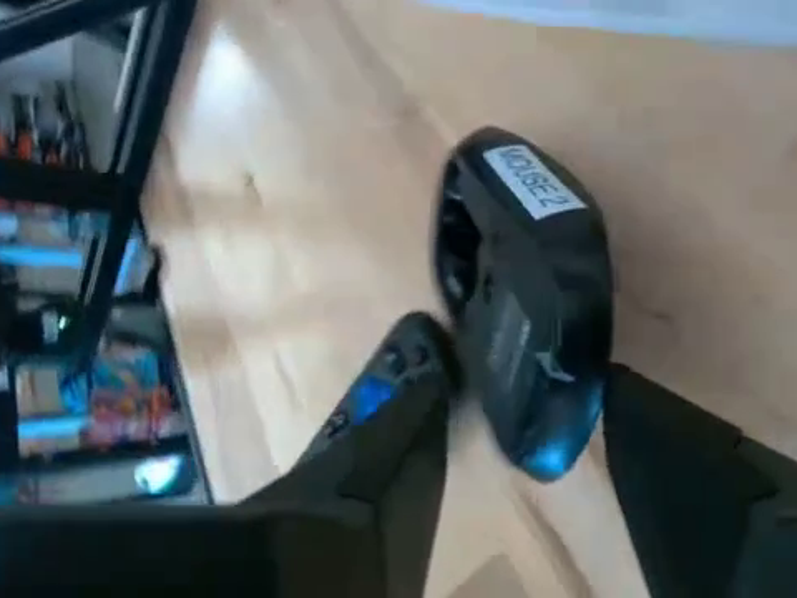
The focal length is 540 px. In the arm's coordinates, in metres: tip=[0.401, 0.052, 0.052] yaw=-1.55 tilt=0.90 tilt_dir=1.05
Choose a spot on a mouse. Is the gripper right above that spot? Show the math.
Mouse: at (525, 316)
Going straight down, the gripper lands at: (544, 388)
Gap right in the image ≈ -0.007 m
Gap up in the image ≈ 0.015 m
Image right, in the arm's axes = (cos(yaw), sin(yaw)) = (cos(-1.55), sin(-1.55)) = (0.021, -1.000)
Image up, in the arm's axes = (-sin(yaw), cos(yaw)) = (1.000, 0.021)
Move = gap right * image right + gap up * image up = -0.007 * (0.021, -1.000) + 0.015 * (1.000, 0.021) = (0.015, 0.007) m
Goal = tip + move = (0.401, 0.052) + (0.015, 0.007) = (0.416, 0.059) m
Length of the move = sqrt(0.015^2 + 0.007^2) = 0.017 m
Lined up (within 0.02 m)? 0.017 < 0.02, so yes
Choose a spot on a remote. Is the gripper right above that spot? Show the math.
Remote: at (376, 386)
Going straight down, the gripper lands at: (544, 388)
Gap right in the image ≈ -0.109 m
Gap up in the image ≈ -0.010 m
Image right, in the arm's axes = (cos(yaw), sin(yaw)) = (cos(-1.55), sin(-1.55)) = (0.021, -1.000)
Image up, in the arm's axes = (-sin(yaw), cos(yaw)) = (1.000, 0.021)
Move = gap right * image right + gap up * image up = -0.109 * (0.021, -1.000) + (-0.010) * (1.000, 0.021) = (-0.012, 0.109) m
Goal = tip + move = (0.401, 0.052) + (-0.012, 0.109) = (0.389, 0.161) m
Length of the move = sqrt((-0.012)^2 + 0.109^2) = 0.110 m
Lined up (within 0.02 m)? 0.110 >= 0.02, so no
